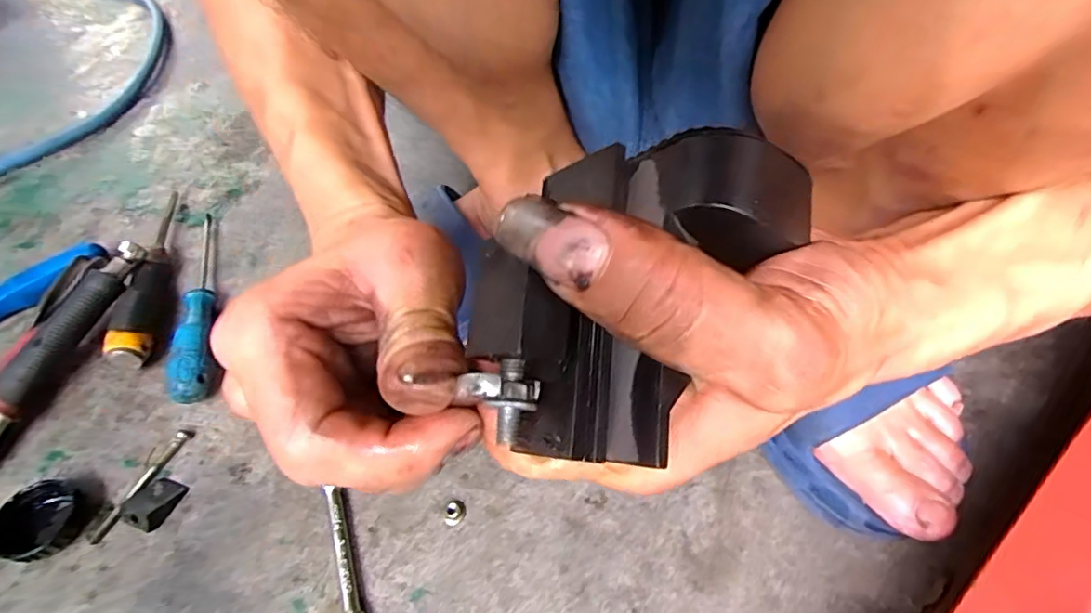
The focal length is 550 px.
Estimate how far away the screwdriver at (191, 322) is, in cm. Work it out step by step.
Opposite edges: (206, 213), (203, 400)
True size across the line of sight ≈ 14.8 cm
Size in pixels = √((206 - 203)² + (400 - 213)²) = 187 px
Depth = focal length · true size / size in pixels = 550 · 14.8 / 187 = 43.5 cm
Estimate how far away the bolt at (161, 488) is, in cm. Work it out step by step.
Opposite edges: (190, 429), (93, 545)
True size across the line of sight ≈ 9.6 cm
Size in pixels = √((190 - 93)² + (545 - 429)²) = 151 px
Depth = focal length · true size / size in pixels = 550 · 9.6 / 151 = 35.0 cm
